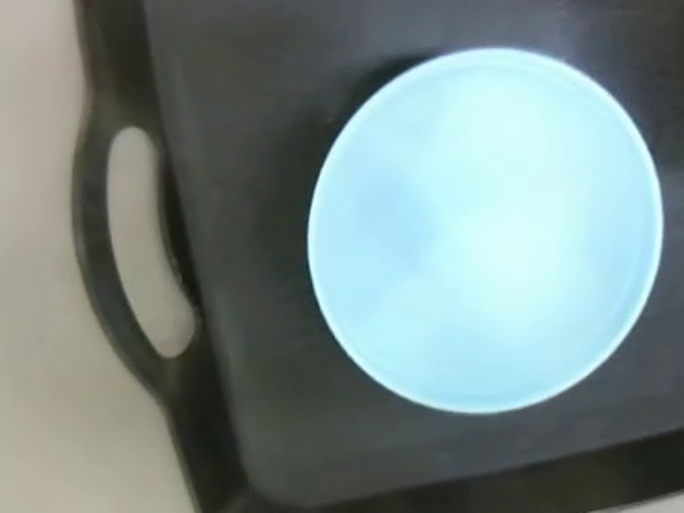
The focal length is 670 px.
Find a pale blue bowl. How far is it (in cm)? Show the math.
Position in the image: (487, 214)
Opposite edges: (485, 49), (485, 411)
Size in the image = 411 - 49 = 362 px
Actual size ≈ 12.8 cm
Distance from the camera = focal length × actual size / size in the image = 670 × 12.8 / 362 = 23.7 cm
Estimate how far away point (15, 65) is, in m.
0.204
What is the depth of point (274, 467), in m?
0.275
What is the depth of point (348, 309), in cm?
23.0
